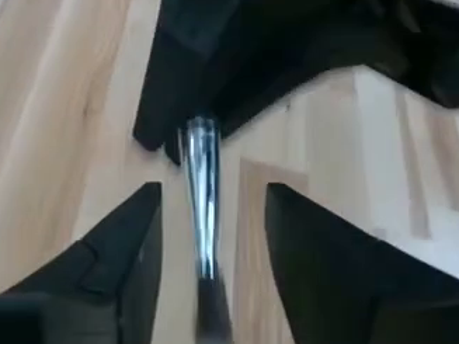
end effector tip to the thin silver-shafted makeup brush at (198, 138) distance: 1.1 in
